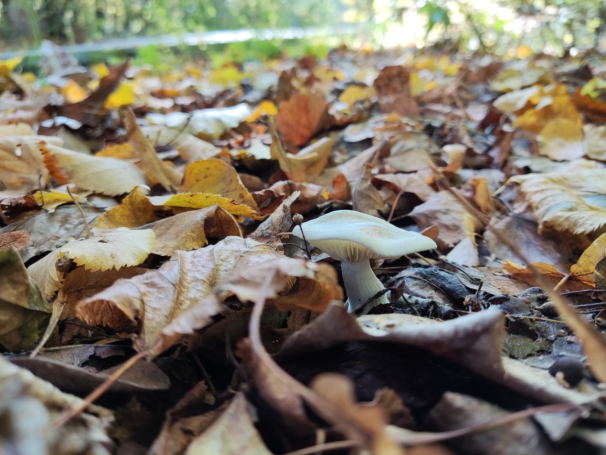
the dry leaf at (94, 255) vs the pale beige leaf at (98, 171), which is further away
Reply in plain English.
I think the pale beige leaf.
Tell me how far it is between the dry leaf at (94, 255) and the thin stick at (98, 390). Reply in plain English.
It comes to 5.3 cm.
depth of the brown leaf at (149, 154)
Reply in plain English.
22.5 cm from the camera.
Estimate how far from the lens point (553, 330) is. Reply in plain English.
I'd estimate 14.8 cm.
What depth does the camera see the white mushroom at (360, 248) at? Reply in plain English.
It's about 15.7 cm away.
